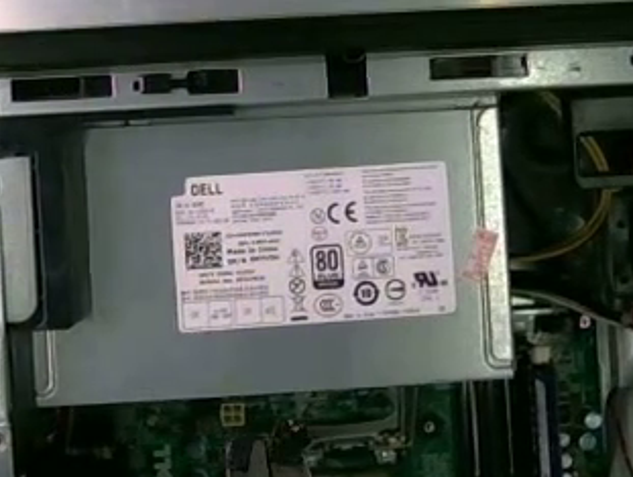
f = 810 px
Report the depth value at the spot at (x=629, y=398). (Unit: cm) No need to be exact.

roughly 41 centimetres

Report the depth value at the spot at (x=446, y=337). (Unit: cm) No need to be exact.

roughly 23 centimetres

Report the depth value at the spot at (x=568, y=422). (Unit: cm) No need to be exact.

roughly 38 centimetres

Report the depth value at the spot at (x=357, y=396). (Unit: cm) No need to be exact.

roughly 38 centimetres

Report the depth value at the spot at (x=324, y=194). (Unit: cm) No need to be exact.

roughly 23 centimetres

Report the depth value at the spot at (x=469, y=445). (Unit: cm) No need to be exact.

roughly 38 centimetres

